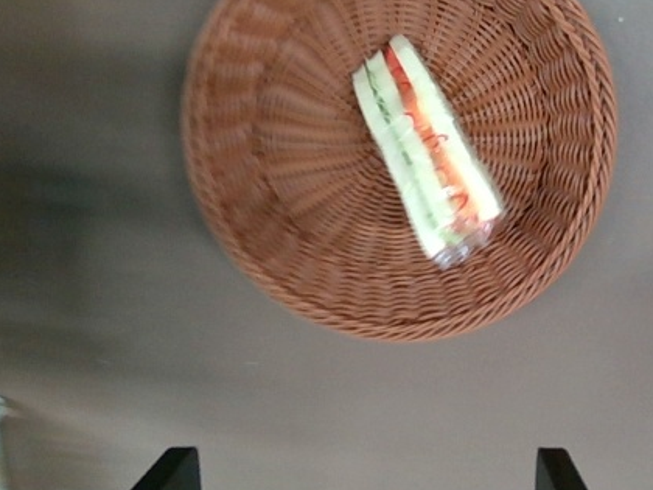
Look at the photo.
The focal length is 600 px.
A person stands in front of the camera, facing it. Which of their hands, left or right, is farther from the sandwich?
right
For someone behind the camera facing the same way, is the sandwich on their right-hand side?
yes
